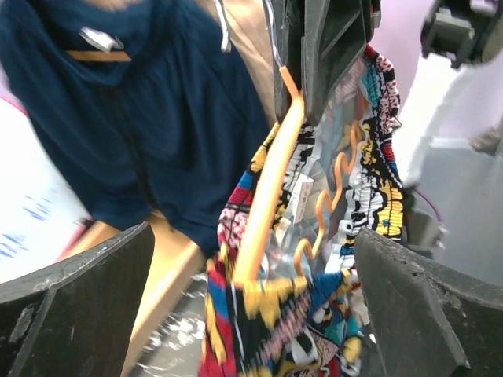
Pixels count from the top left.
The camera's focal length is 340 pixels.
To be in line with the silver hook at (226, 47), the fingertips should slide 4 centimetres left.
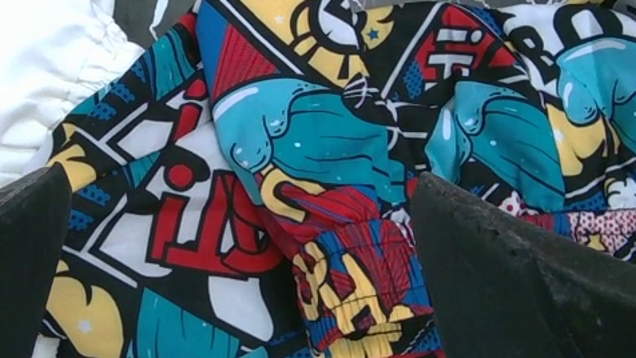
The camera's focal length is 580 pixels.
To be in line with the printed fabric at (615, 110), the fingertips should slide 20 centimetres right.
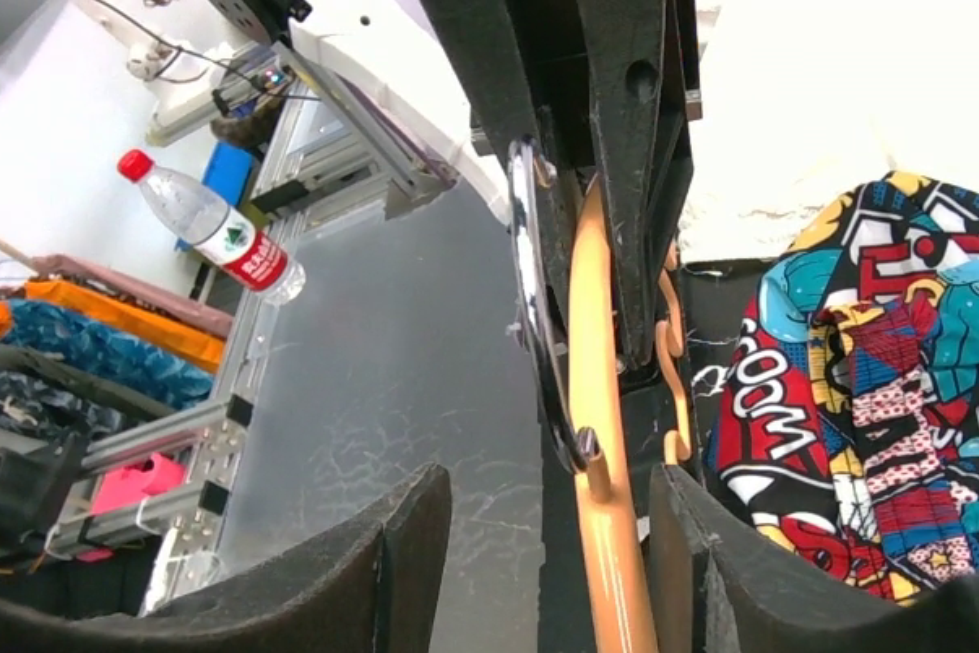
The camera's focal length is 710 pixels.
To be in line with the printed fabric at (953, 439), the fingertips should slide 22 centimetres right.
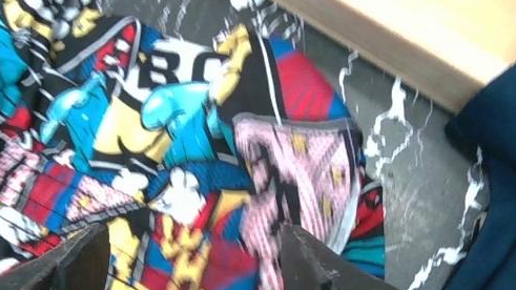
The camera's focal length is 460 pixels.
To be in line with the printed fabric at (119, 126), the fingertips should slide 5 centimetres left.
